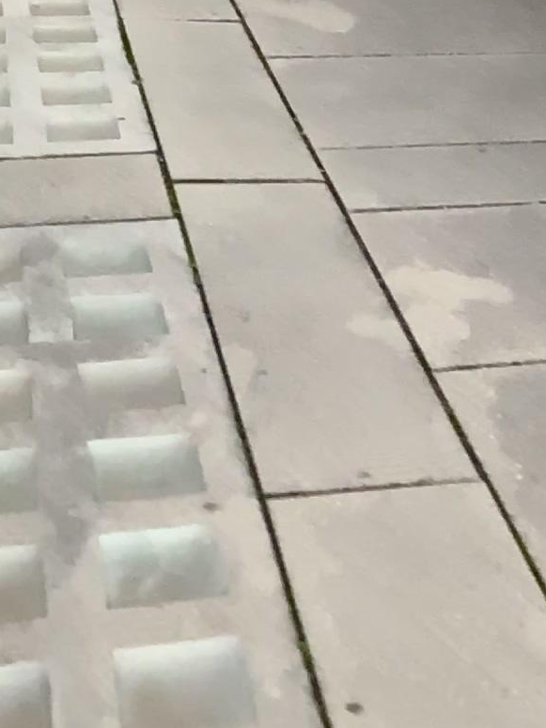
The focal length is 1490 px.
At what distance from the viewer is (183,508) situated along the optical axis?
2.51 m

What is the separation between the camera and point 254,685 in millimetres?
2168

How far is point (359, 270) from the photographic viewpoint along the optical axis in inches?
129

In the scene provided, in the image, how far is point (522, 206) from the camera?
359 cm

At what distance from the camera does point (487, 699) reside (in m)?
2.14

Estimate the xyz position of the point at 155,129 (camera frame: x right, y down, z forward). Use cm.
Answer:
(-31, -62, 393)

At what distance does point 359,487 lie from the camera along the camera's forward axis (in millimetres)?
2575

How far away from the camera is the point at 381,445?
106 inches

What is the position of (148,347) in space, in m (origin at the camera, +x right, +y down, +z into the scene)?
(-0.24, -0.03, 2.96)

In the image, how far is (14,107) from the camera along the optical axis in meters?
4.02

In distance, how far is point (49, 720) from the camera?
82.9 inches
